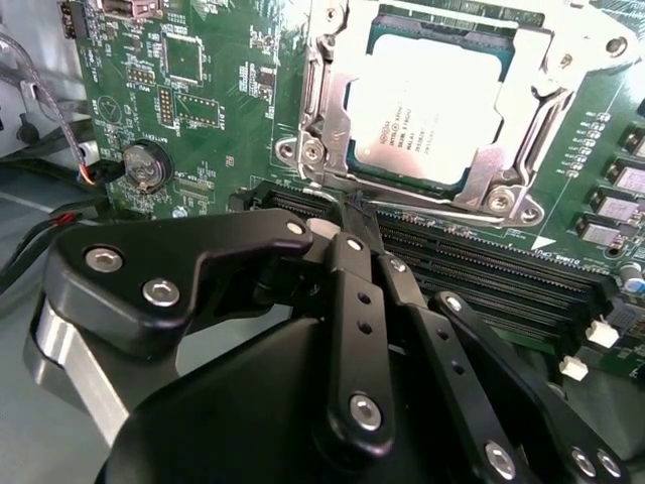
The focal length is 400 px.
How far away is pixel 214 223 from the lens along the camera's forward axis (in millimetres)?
98

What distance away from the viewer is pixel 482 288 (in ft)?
0.539

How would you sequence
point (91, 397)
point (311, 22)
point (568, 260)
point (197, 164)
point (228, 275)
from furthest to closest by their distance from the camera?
point (197, 164)
point (568, 260)
point (311, 22)
point (228, 275)
point (91, 397)

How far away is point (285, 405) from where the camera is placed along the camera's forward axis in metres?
0.067

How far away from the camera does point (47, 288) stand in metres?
0.070

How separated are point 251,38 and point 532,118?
0.097 meters

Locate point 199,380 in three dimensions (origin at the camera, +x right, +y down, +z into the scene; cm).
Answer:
(-2.0, 2.3, 6.4)

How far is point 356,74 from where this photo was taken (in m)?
0.129

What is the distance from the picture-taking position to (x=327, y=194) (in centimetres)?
16.2

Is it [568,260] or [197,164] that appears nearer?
[568,260]

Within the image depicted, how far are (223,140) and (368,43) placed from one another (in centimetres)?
7.3

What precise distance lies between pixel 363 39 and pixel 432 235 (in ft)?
0.247

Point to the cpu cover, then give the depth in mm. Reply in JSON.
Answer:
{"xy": [328, 85], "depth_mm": 134}

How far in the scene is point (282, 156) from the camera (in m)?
0.160

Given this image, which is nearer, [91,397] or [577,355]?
[91,397]

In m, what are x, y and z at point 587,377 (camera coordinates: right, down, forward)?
(0.114, 0.059, 0.169)

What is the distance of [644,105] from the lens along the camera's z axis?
0.115m

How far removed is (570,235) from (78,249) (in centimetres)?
15.1

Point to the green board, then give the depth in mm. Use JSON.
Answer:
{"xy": [201, 91], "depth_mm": 157}
